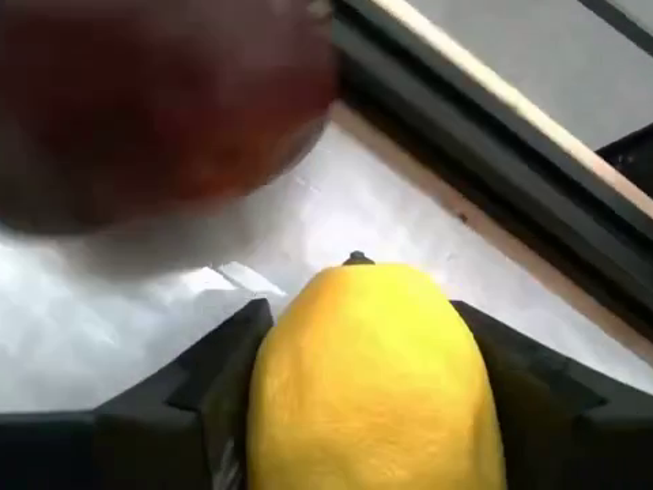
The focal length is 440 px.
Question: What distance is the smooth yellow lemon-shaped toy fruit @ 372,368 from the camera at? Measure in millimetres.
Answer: ~73 millimetres

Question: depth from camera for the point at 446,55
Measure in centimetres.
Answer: ~13.0 centimetres

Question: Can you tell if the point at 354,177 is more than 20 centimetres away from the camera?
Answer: no

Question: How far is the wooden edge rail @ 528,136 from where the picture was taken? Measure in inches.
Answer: ~5.1 inches

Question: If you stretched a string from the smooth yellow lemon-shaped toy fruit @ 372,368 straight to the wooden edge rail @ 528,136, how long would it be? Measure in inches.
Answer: ~3.6 inches

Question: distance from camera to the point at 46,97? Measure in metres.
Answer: ~0.073 metres

